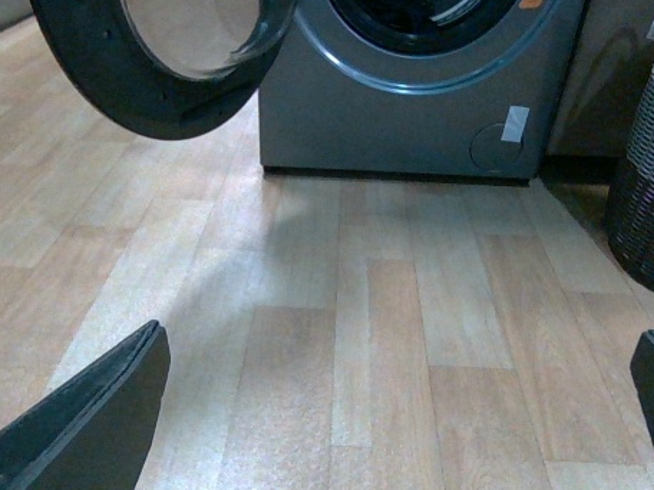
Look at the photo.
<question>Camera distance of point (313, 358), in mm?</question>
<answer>The camera is 829 millimetres from point (313, 358).</answer>
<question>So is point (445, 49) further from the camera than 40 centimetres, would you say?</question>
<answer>Yes</answer>
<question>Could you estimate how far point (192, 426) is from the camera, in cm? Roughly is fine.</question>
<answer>72 centimetres, roughly.</answer>
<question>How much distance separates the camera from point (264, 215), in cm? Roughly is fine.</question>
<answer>It's about 112 centimetres away.</answer>
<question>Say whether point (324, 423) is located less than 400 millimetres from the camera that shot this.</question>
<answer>No</answer>
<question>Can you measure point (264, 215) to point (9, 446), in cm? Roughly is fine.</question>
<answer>Around 106 centimetres, point to point.</answer>
